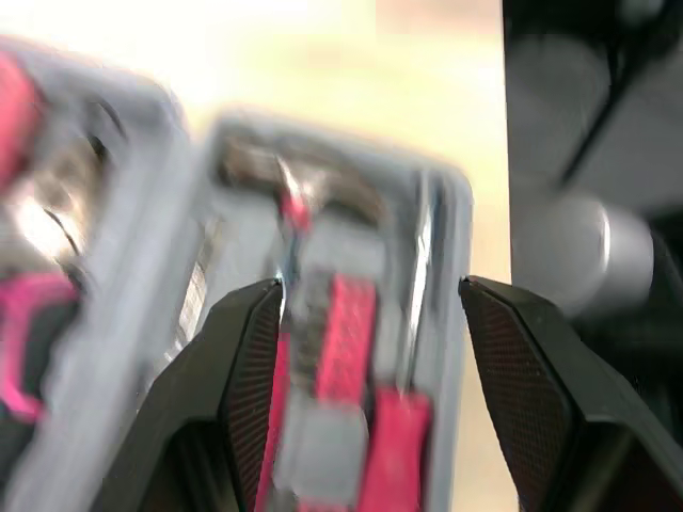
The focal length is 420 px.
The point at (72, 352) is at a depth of 0.142 meters.
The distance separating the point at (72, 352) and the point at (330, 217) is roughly 0.108 meters.
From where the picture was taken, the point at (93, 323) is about 0.147 meters away.
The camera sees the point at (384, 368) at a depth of 0.158 meters.
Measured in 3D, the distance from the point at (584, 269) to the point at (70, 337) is 0.288 meters.
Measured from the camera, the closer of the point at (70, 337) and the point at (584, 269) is the point at (70, 337).
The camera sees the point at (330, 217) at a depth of 0.180 meters.
